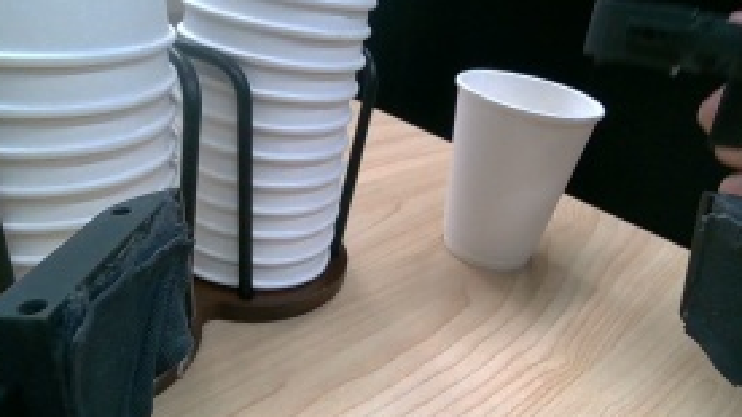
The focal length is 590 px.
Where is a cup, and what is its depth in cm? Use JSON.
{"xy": [528, 119], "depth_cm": 31.5}
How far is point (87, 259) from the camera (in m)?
0.075
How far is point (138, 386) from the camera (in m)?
0.082
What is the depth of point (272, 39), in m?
0.240
